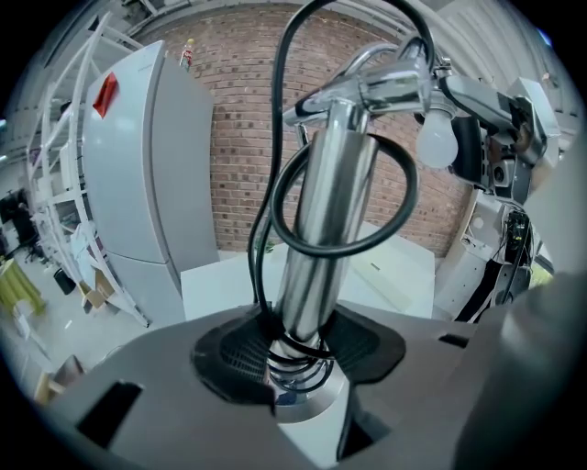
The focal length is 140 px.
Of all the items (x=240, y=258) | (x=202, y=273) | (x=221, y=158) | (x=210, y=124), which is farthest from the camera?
(x=221, y=158)

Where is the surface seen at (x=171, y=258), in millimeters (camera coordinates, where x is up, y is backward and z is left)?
(-109, -504, 558)

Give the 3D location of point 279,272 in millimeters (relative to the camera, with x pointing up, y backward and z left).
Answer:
(-126, -453, 52)

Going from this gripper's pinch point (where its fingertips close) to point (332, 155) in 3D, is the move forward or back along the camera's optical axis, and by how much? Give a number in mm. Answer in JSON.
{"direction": "back", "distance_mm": 55}

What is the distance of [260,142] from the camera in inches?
31.83

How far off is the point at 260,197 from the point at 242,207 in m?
0.157

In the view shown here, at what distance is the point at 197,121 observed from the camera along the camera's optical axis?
0.518m

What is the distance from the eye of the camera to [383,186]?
39.66 inches

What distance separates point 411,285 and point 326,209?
1.615ft

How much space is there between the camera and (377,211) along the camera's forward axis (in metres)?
1.109

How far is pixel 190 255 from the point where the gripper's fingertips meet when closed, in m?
0.823

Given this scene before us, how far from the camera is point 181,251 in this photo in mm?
580

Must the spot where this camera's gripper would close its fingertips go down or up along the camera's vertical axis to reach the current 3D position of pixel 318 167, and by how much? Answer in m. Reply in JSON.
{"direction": "up", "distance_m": 0.083}

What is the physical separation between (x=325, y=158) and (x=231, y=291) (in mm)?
399

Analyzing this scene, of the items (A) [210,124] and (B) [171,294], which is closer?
(B) [171,294]

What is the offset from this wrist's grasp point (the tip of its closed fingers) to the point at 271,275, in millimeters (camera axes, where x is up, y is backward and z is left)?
(-80, -321, 84)

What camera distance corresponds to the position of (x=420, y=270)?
1.376 feet

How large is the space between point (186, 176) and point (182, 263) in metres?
0.444

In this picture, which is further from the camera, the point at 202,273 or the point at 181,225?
the point at 181,225

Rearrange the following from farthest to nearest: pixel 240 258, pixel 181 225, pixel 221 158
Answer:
pixel 221 158, pixel 181 225, pixel 240 258

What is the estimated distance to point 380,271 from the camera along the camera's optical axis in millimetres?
406

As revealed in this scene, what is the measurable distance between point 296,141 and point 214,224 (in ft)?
2.912

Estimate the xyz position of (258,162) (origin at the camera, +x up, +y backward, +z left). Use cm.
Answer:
(49.5, -86.6, 24.9)

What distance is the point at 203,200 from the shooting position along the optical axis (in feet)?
2.541

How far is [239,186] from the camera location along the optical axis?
93.0 cm

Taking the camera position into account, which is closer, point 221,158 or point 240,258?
point 240,258

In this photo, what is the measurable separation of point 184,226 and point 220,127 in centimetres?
69.2
